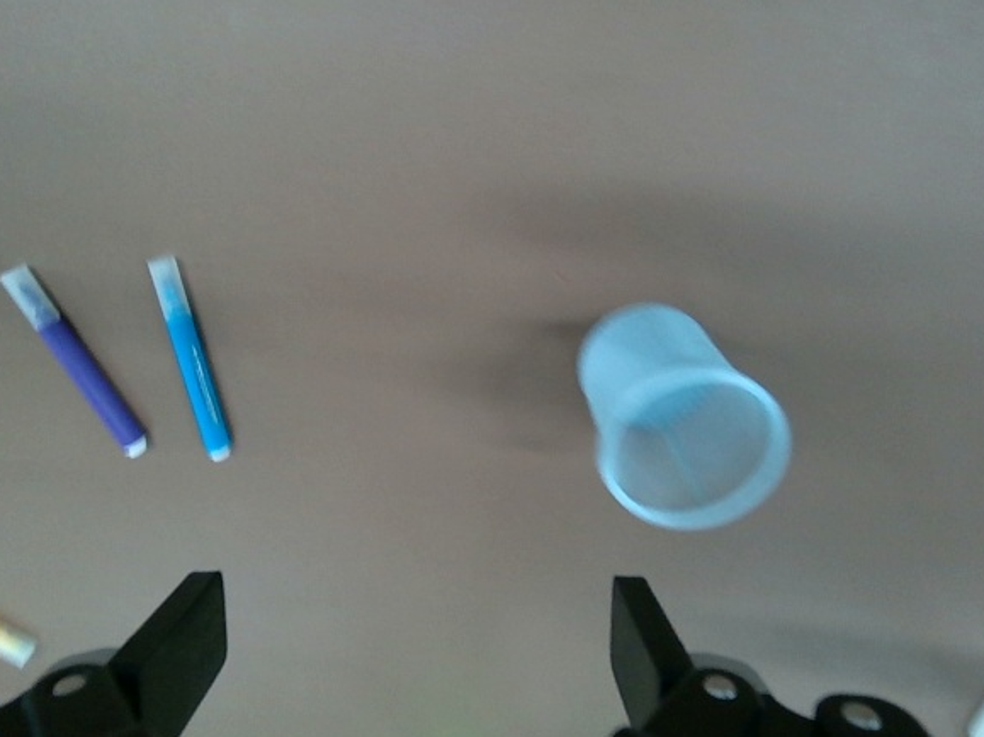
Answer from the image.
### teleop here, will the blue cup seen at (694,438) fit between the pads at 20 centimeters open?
Yes

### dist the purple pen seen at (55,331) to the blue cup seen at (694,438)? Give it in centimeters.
Around 38.6 centimeters

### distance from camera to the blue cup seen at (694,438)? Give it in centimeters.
Around 38.8 centimeters

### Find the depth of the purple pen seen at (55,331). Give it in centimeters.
Around 39.1 centimeters

